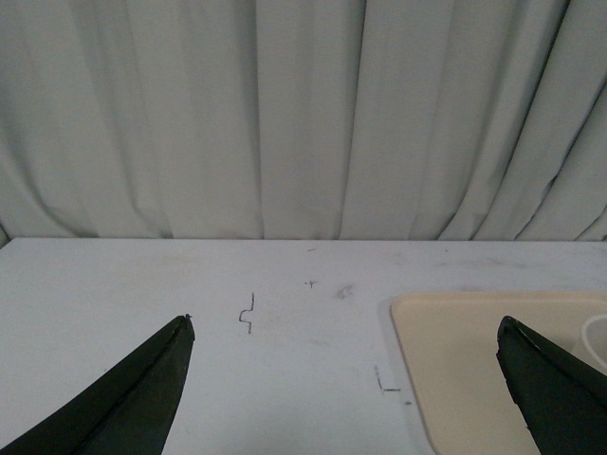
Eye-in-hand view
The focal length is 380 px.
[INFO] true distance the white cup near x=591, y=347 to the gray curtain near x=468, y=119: 0.292 m
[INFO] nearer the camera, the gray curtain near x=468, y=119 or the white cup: The white cup
